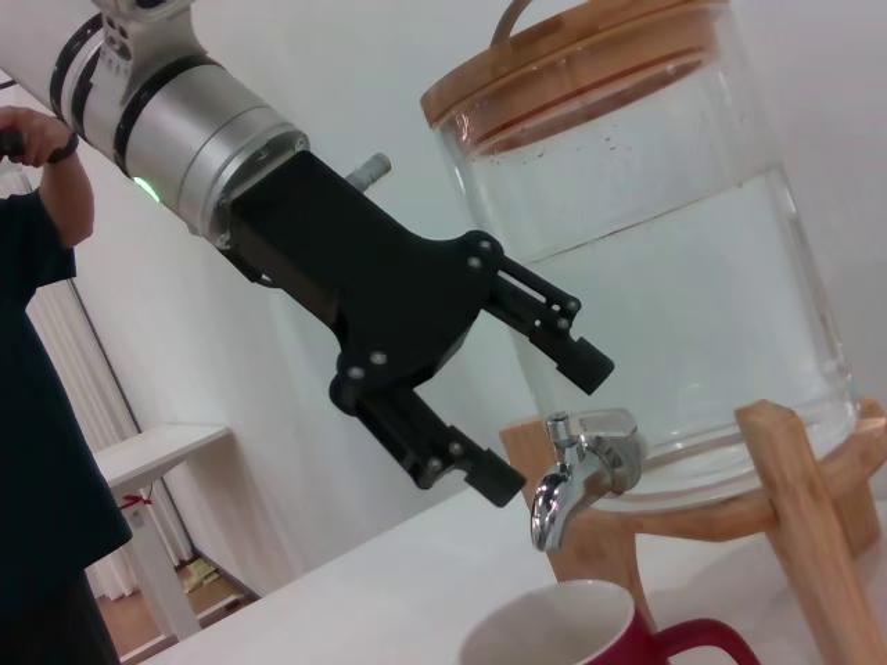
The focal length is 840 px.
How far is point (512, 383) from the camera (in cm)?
86.3
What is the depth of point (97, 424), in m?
2.824
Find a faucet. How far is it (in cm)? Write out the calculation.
Pixel: (581, 473)
Edges: (545, 474), (632, 488)
Apparent span = sqrt((632 - 545)^2 + (488 - 474)^2) = 88 px
Real span ≈ 4.2 cm
Depth = focal length * real span / apparent span = 840 * 4.2 / 88 = 40.1 cm
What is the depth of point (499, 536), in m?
0.741
